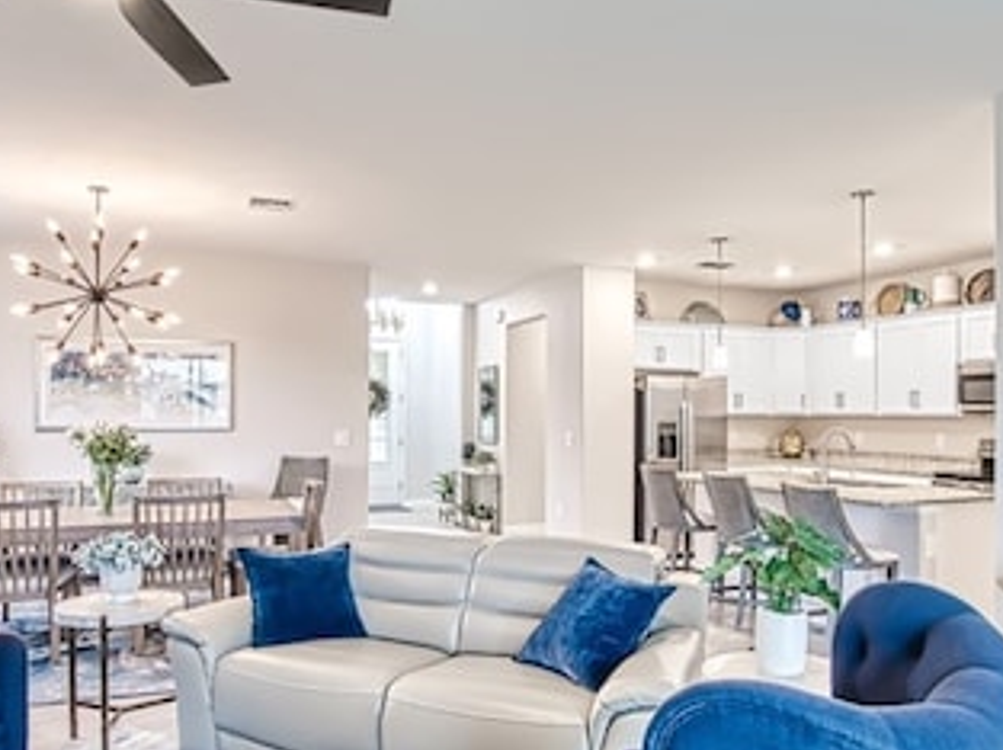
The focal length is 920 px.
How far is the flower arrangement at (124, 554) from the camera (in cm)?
361.7
